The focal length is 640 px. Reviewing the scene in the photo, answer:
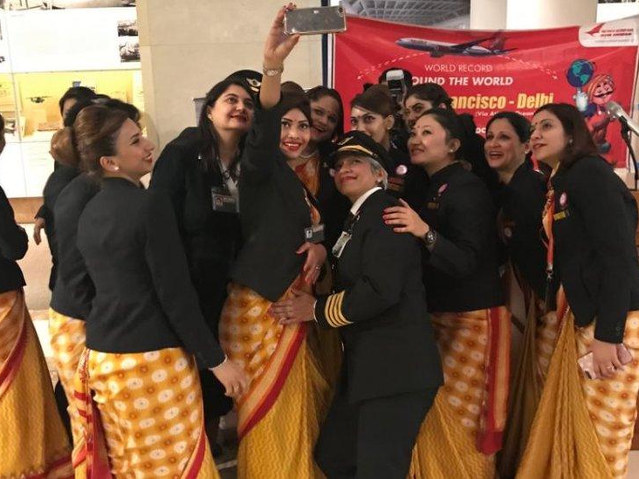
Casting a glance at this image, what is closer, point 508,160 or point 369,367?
point 369,367

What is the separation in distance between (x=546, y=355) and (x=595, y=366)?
13.0 inches

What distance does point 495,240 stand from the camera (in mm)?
2304

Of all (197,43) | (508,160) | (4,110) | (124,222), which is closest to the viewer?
(124,222)

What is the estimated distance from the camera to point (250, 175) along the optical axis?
1.99m

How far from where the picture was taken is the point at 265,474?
84.4 inches

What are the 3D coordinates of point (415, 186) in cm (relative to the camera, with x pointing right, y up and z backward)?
(39, 22, -259)

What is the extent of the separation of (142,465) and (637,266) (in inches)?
67.1

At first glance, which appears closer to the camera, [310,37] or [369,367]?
[369,367]

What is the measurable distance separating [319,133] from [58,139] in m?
1.05

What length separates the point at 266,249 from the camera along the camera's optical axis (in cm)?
204

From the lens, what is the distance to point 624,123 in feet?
8.49

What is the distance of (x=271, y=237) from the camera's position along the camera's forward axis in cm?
203

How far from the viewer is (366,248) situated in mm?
2003

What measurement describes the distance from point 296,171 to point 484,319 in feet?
3.00

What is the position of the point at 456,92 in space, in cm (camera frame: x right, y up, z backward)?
(94, 101, -440)

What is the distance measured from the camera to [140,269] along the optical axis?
1.69m

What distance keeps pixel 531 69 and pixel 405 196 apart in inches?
90.9

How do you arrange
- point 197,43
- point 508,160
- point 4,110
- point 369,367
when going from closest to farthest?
1. point 369,367
2. point 508,160
3. point 197,43
4. point 4,110

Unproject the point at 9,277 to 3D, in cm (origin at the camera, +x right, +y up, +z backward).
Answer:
(-119, -15, -242)

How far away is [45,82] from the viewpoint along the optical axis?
7600 millimetres

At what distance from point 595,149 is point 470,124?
26.3 inches
